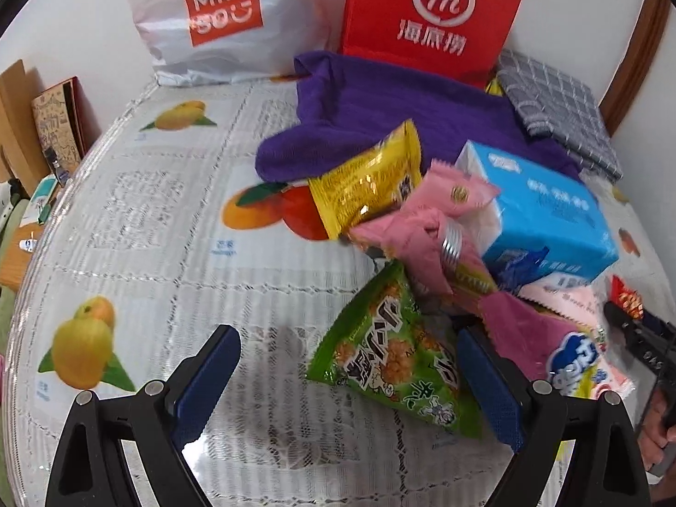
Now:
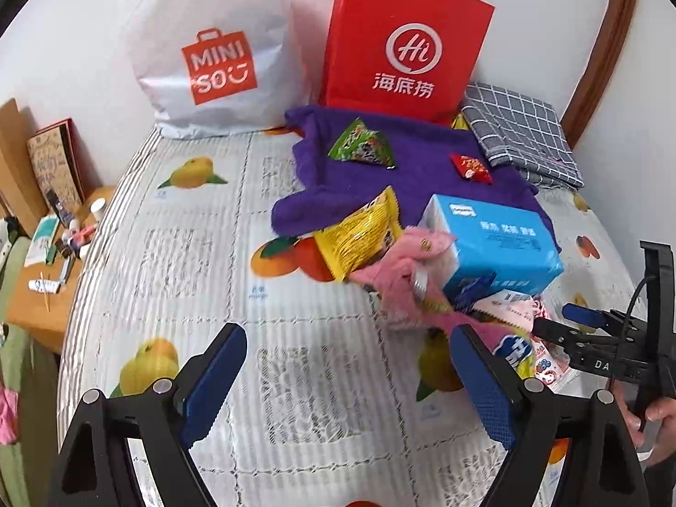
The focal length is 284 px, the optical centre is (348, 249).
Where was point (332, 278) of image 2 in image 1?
[324, 236]
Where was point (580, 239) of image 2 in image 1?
[621, 232]
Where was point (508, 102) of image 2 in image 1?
[545, 76]
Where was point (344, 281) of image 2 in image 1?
[340, 240]
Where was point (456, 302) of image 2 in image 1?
[500, 280]
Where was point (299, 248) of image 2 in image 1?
[287, 197]
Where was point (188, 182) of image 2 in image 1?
[173, 125]
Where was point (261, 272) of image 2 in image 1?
[233, 223]
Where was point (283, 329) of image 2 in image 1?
[248, 299]
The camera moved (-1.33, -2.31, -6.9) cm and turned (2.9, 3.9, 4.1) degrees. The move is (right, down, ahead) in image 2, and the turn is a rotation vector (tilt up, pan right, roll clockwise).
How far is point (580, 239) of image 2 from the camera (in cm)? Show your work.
Match in image 1: (621, 232)
Lens distortion: too large to triangulate
Depth ≈ 38.5 cm
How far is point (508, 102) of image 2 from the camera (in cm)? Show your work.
Match in image 1: (545, 76)
Lens distortion: too large to triangulate
Depth ≈ 49.0 cm
